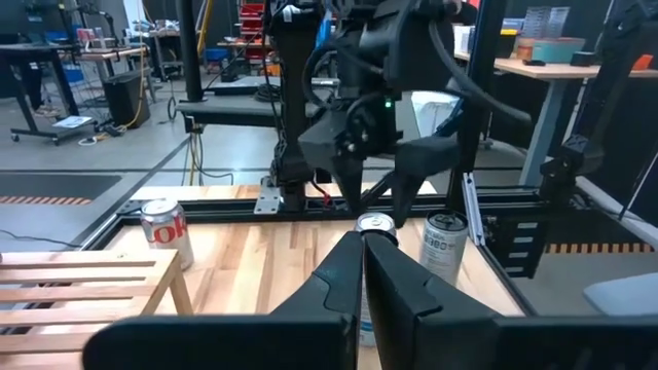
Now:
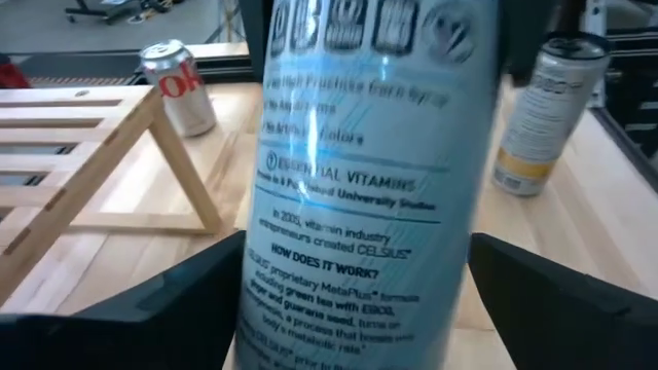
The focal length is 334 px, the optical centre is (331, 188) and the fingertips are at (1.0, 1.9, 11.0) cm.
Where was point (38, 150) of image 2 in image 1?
[97, 304]
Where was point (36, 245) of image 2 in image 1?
out of view
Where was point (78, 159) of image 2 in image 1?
[133, 311]
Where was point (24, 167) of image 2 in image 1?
[91, 317]
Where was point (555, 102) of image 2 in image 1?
[442, 254]
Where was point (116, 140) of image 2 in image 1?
[156, 293]
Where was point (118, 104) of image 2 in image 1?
[154, 265]
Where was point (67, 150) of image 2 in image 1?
[121, 303]
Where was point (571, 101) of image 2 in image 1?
[451, 254]
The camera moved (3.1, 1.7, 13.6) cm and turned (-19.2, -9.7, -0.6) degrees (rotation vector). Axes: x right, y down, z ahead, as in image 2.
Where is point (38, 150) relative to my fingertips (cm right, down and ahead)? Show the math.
Match in image 1: (97, 304)
Lens distortion: small
With the camera's turn undone = (97, 304) rotated by (19.2, 9.7, 0.6) degrees = (182, 181)
Parallax in x = 182 - 38 = 144 px
Pixels from centre = 182 - 331 = -149 px
Depth = (focal length * move right - pixels from centre * move ahead) / parallax = (334 * 3.1 - (-149) * 13.6) / 144 = (1035.4 - (-2026.4)) / 144 = 3061.8 / 144 = 21.3 cm
Right of the camera: about -19.0 cm
Down from the camera: about -2.4 cm
From the fingertips = (right, down, depth) - fingertips = (-19.0, -2.4, 21.3) - (1.0, 1.9, 11.0) = (-20.0, -4.3, 10.3) cm
Is that point where the fingertips would close? no
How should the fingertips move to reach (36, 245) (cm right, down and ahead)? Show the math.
Match in image 1: out of view, so can't triangulate
Depth by eye: about 16.4 cm
Right of the camera: about -14.7 cm
Down from the camera: about 2.8 cm
From the fingertips = (right, down, depth) - fingertips = (-14.7, 2.8, 16.4) - (1.0, 1.9, 11.0) = (-15.7, 0.9, 5.4) cm
Is that point where the fingertips would close? no
